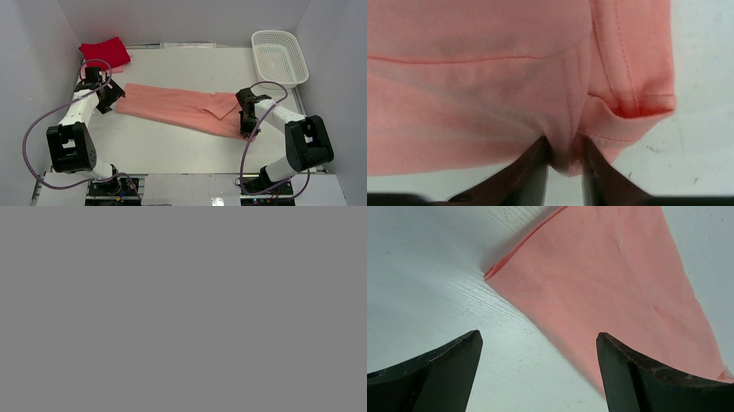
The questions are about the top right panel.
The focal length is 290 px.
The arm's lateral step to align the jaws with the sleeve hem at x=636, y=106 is 3.3 cm to the right.
